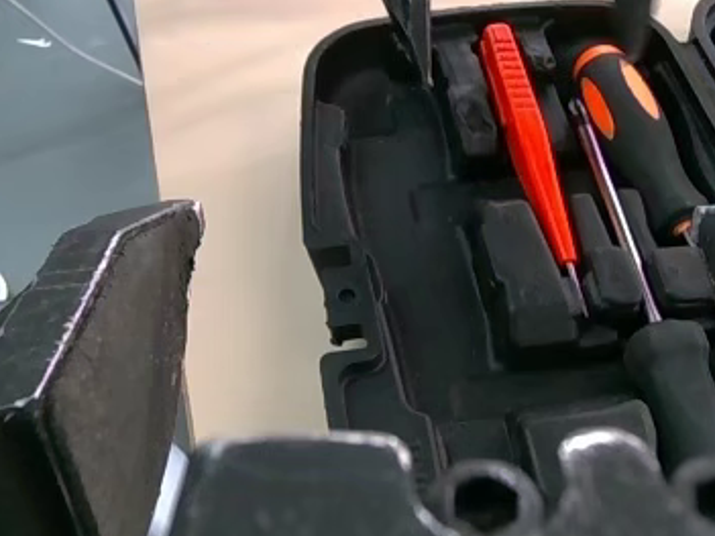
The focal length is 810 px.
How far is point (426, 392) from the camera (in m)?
0.233
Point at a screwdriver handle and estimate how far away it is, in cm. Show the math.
Location: (630, 121)
Opposite edges: (605, 155), (668, 125)
Apparent size = √((668 - 605)² + (155 - 125)²) = 70 px
True size ≈ 2.3 cm
Distance from the camera = focal length · true size / apparent size = 810 · 2.3 / 70 = 26.6 cm
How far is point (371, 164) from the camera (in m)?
0.291
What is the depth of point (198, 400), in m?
0.240
